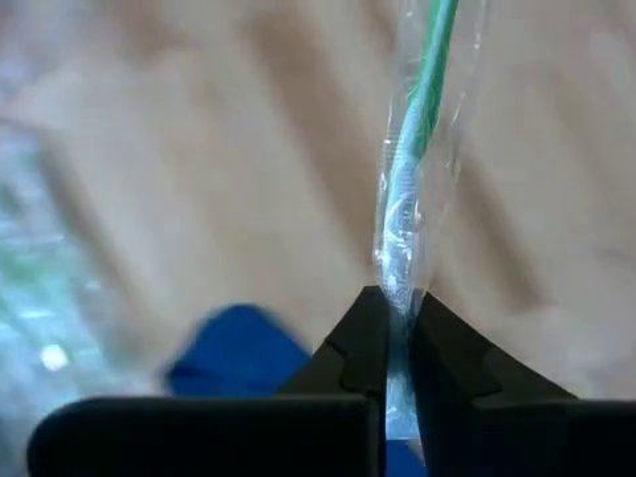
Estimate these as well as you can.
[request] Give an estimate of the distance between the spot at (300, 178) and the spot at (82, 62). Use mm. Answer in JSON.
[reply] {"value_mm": 182}
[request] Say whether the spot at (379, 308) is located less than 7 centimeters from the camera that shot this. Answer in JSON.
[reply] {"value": false}
